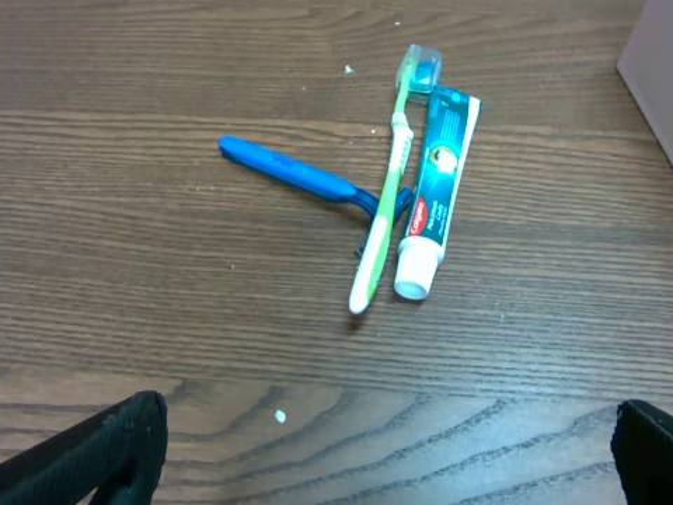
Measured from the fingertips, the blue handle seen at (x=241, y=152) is 194 millimetres away.
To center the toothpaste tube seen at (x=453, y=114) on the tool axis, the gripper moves 34 millimetres to the right and 30 millimetres up.
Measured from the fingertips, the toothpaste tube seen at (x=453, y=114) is 201 millimetres away.
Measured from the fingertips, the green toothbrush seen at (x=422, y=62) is 244 millimetres away.
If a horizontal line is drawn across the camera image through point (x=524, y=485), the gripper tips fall above it.
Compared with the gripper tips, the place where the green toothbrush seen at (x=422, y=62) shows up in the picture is higher.
